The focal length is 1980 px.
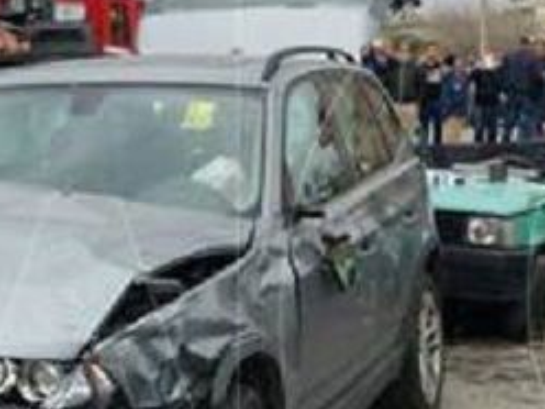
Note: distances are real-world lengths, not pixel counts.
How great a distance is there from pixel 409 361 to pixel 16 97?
196 centimetres

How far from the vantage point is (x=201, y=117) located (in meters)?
6.88

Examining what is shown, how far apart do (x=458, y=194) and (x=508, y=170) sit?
1176mm

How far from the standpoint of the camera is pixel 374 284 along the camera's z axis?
285 inches

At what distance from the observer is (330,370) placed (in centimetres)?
656

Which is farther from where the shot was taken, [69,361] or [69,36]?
[69,36]

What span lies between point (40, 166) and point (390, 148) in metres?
1.91

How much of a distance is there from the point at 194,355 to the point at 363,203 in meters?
2.16

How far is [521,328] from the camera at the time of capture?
34.4 ft

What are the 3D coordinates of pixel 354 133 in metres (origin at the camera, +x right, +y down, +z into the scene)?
(0.32, -0.28, 7.80)

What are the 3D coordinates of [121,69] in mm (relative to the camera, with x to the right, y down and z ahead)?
(-547, -495, 7361)

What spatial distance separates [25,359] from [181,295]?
0.58m

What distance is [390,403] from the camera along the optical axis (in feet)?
26.9

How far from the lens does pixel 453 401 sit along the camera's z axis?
29.5 feet

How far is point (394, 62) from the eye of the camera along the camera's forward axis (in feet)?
81.9

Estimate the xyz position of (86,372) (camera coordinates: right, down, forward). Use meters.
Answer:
(-0.46, 0.42, 5.01)

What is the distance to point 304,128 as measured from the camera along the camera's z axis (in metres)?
7.07

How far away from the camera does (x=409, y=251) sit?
8012 mm

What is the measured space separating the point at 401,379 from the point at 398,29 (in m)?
26.0
